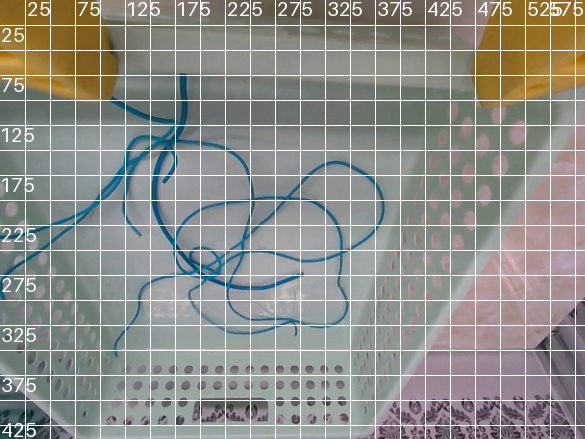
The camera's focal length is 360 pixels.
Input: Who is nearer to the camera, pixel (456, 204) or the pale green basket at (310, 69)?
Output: pale green basket at (310, 69)
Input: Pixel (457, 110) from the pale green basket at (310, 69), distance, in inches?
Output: 3.9
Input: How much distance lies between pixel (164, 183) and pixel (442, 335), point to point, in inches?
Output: 12.2
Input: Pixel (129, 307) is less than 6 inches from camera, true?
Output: no
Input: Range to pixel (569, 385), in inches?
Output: 15.7
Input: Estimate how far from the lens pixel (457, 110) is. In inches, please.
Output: 6.6
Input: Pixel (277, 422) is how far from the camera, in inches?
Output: 12.0
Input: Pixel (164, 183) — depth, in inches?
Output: 8.6
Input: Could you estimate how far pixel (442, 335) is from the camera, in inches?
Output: 14.6
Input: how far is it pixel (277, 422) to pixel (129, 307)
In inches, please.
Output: 6.3
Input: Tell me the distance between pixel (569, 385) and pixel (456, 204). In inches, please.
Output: 14.9
